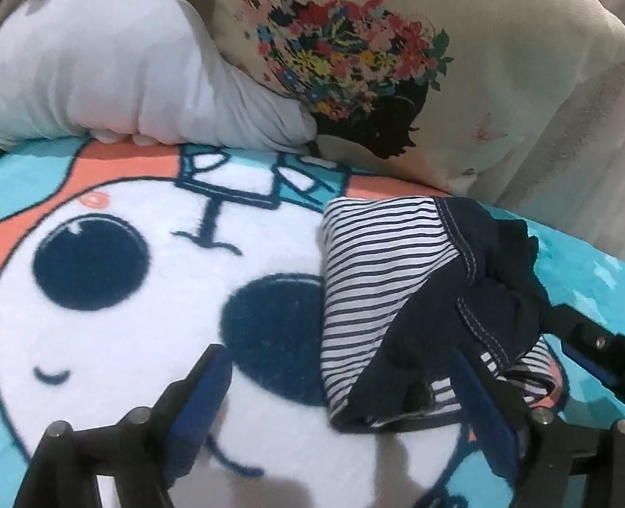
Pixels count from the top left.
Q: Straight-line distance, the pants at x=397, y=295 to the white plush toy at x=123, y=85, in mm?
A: About 288 mm.
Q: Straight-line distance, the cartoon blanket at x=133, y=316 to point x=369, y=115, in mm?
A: About 239 mm.
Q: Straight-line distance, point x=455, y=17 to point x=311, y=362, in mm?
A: About 251 mm.
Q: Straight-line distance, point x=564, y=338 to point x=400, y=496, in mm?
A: About 122 mm.
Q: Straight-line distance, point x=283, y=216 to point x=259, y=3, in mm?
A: About 184 mm.
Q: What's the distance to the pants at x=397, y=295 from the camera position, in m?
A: About 0.174 m.
